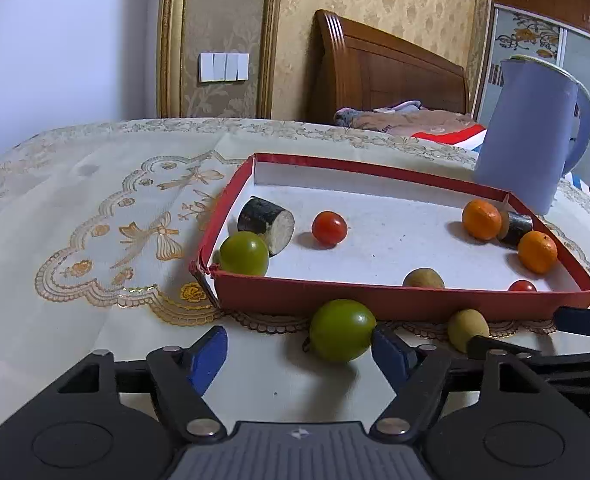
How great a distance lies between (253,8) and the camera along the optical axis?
813 millimetres

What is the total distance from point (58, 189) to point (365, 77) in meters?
1.26

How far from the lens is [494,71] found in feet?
8.79

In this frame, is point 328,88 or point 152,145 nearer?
point 152,145

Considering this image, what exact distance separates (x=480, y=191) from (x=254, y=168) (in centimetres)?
26.2

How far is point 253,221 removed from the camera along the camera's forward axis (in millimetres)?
223

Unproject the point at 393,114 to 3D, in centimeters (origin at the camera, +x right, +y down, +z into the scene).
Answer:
(41.5, -53.4, 125.0)

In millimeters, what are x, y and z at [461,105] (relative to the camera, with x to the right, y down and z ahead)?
(1268, -1046, 2094)

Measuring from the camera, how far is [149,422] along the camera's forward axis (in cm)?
5.6

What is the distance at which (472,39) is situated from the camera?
2098 mm

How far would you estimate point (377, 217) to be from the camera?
0.30 metres

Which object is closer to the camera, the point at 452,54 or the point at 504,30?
the point at 452,54

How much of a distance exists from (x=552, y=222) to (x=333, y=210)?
0.36m

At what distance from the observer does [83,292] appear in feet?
0.60

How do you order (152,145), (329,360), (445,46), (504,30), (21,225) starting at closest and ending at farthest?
(329,360)
(21,225)
(152,145)
(445,46)
(504,30)

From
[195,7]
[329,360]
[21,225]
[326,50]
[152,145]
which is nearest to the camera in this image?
[329,360]

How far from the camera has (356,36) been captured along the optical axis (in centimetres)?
114.2

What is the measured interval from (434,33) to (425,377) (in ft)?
7.52

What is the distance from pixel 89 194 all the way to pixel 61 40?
64.4 centimetres

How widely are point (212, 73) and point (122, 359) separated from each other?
2.938 feet

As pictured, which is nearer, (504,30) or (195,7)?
(195,7)

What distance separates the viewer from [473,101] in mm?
2494

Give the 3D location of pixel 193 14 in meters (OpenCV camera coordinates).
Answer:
(-0.279, -0.623, 0.700)
